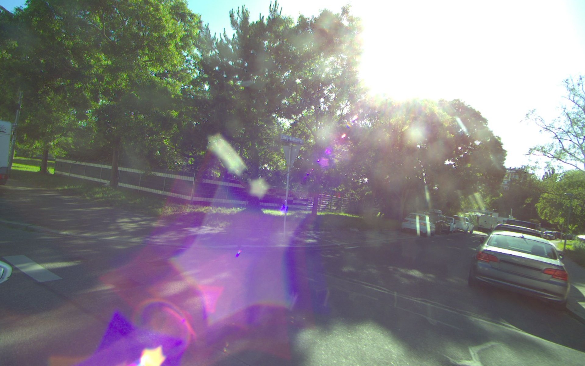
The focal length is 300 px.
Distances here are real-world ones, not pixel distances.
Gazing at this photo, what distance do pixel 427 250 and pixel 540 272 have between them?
713 centimetres

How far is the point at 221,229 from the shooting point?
31.5ft

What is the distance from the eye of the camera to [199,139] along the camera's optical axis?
1183 cm

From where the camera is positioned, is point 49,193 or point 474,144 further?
point 474,144

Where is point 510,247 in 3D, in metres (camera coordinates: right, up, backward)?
(4.71, -1.18, -6.55)

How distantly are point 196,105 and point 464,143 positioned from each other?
110 feet

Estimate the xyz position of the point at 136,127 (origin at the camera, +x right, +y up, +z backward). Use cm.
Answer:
(-666, 259, -1271)

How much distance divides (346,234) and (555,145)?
28.3 m

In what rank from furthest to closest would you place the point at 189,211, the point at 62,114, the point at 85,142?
1. the point at 85,142
2. the point at 62,114
3. the point at 189,211

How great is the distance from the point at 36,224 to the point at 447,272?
1046 centimetres

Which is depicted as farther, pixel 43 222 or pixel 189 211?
pixel 189 211

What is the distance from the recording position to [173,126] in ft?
43.2

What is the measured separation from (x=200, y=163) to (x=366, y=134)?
8.27 meters

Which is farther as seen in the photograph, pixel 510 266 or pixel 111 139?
pixel 111 139

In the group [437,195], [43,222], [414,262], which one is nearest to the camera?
[43,222]

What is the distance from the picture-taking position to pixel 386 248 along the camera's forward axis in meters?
12.0

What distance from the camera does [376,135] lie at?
1736 cm

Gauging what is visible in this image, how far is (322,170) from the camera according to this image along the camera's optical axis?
1924 centimetres

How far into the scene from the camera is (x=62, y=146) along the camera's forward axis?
25283 millimetres

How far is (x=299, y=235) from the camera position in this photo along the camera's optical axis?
36.6 feet

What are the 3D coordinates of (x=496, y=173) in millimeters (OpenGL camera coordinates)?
(23890, 2004, -35401)

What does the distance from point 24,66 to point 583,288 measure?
20618 mm

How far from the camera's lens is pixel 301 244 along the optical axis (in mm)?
9407
